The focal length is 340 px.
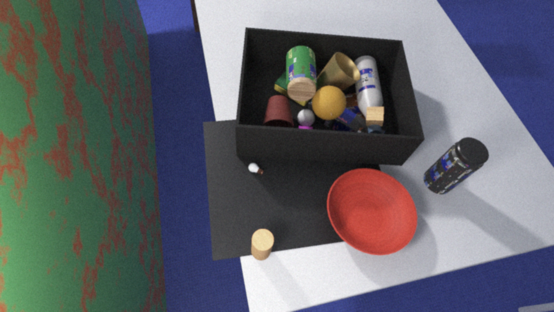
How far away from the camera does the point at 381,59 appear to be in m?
0.906

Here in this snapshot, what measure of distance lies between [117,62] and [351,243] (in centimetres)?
111.6

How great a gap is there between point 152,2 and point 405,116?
223.4 cm

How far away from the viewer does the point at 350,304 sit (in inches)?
59.44

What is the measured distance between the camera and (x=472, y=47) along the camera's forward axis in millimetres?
2440

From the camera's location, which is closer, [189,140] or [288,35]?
[288,35]

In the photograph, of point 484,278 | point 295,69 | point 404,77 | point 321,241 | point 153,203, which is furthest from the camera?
point 484,278

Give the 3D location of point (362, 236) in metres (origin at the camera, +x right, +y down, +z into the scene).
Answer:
(0.181, 0.170, 0.714)

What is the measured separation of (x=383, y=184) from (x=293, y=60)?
350 mm

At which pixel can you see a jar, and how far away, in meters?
(301,73), 0.745 meters

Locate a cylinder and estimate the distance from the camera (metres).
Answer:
(261,244), 0.611 metres

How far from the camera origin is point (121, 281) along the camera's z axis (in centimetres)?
92.3

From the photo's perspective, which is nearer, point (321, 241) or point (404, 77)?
point (321, 241)

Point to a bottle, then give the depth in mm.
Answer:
(368,88), 814 mm

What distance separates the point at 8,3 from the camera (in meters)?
0.578

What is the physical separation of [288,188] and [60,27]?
0.655 meters

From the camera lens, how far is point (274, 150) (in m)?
0.766

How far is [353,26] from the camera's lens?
105.5 cm

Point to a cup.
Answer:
[336, 74]

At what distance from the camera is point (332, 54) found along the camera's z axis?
2.938 feet

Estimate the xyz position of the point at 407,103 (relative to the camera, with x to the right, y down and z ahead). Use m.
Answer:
(0.307, -0.125, 0.791)
